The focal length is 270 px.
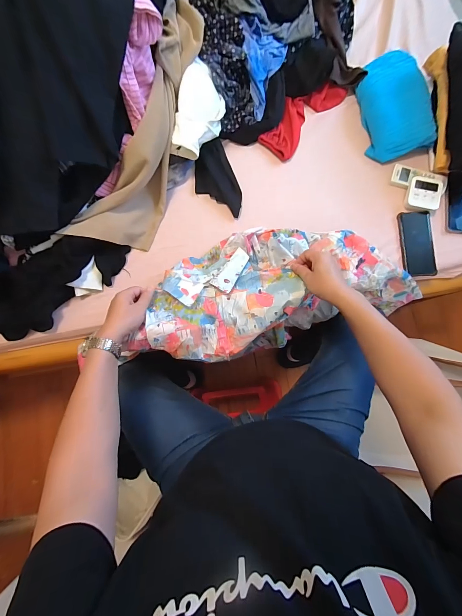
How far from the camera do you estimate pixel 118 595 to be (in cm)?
23.5

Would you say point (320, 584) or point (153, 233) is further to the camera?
point (153, 233)

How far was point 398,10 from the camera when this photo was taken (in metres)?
0.778

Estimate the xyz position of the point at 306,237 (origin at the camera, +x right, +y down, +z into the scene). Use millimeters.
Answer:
(174, -163, 629)

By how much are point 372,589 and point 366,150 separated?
0.849 metres

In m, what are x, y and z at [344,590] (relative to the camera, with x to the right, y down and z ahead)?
(0.088, 0.219, 0.211)

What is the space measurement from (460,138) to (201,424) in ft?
2.829

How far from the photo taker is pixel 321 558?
23.4 cm

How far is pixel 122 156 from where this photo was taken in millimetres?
589

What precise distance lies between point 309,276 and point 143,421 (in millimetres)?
469

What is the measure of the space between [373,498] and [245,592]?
151mm

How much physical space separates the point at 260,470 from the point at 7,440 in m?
1.211

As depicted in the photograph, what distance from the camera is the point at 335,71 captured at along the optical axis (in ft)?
2.314

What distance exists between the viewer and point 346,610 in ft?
0.641

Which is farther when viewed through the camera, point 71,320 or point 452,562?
point 71,320

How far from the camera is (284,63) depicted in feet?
2.341

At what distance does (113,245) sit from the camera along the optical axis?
25.71 inches

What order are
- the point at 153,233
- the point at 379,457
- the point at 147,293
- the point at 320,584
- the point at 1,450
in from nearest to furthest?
1. the point at 320,584
2. the point at 147,293
3. the point at 153,233
4. the point at 379,457
5. the point at 1,450

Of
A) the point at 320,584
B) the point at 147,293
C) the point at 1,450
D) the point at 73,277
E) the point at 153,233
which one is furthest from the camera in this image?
the point at 1,450

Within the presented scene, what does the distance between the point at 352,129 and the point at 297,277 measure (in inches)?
19.16

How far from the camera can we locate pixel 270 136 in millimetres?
723

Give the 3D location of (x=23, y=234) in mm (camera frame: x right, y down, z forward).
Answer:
(-436, -154, 571)

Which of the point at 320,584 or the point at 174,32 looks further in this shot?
the point at 174,32
